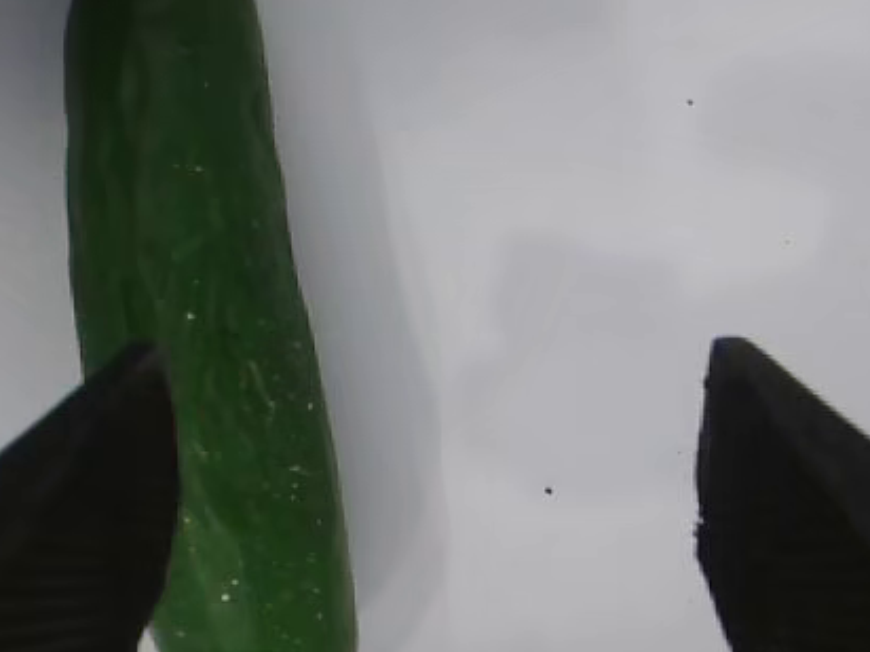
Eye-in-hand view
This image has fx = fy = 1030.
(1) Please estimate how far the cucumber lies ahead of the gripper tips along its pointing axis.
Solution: 0.045 metres
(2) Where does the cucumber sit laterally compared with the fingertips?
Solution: Left 0.037 metres
